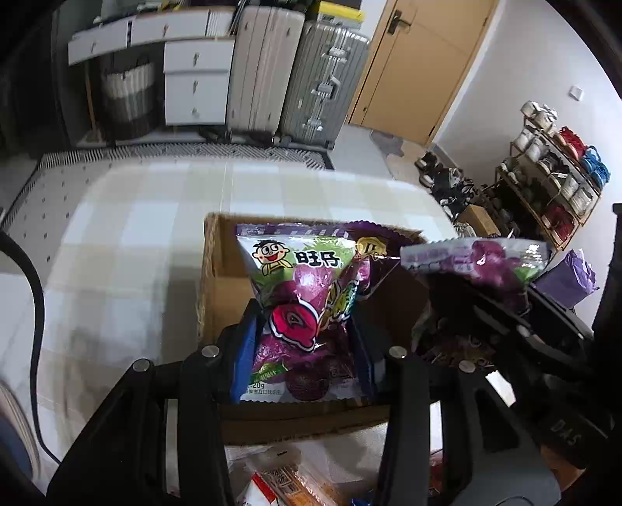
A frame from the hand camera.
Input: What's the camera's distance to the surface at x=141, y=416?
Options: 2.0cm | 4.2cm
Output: 4.2cm
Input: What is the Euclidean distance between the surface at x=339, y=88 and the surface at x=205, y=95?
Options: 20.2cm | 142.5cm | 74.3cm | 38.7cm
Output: 74.3cm
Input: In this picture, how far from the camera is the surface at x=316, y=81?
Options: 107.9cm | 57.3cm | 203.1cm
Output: 107.9cm
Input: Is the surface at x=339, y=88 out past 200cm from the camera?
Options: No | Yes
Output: No
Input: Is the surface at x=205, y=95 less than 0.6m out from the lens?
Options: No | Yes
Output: No
